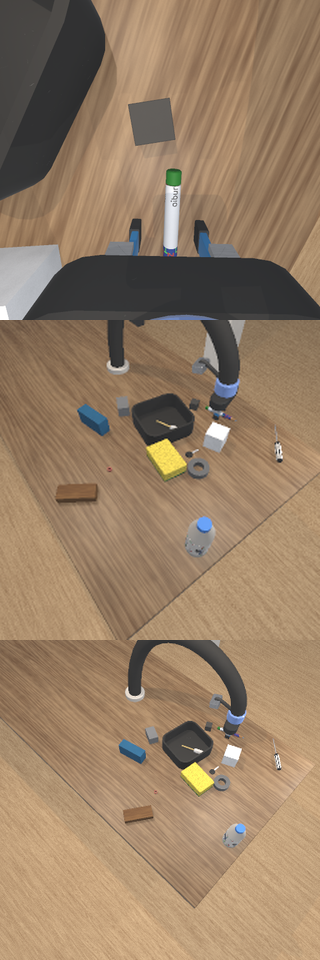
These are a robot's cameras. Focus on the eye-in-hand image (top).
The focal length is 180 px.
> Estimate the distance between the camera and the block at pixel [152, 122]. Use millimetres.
117 mm.
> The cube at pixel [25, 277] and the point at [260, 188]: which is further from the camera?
The point at [260, 188].
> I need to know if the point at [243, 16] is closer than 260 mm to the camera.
Yes.
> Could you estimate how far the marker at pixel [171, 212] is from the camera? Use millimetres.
144 mm.
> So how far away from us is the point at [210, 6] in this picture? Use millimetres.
130 mm.
